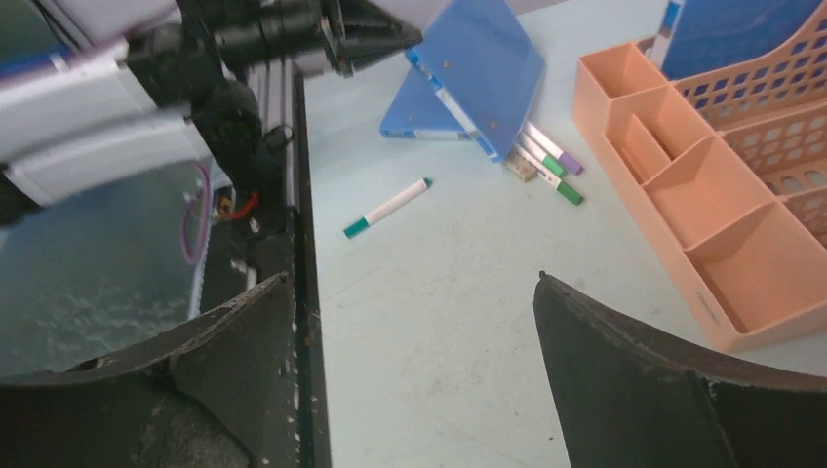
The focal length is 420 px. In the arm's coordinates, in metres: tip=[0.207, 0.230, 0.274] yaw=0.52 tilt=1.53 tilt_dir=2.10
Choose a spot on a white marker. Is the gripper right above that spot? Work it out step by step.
White marker: at (394, 204)
Spot straight below the gripper: (474, 435)
Gap right in the image ≈ -0.075 m
Gap up in the image ≈ 0.261 m
Image right, in the arm's axes = (cos(yaw), sin(yaw)) = (cos(0.52), sin(0.52)) = (0.868, 0.497)
Image up, in the arm's axes = (-sin(yaw), cos(yaw)) = (-0.497, 0.868)
Move = gap right × image right + gap up × image up = -0.075 × (0.868, 0.497) + 0.261 × (-0.497, 0.868) = (-0.195, 0.189) m
Goal = tip + move = (0.207, 0.230) + (-0.195, 0.189) = (0.012, 0.419) m
Distance to move = √((-0.195)² + 0.189²) = 0.272 m
Lined up (within 0.02 m)? 0.272 ≥ 0.02, so no
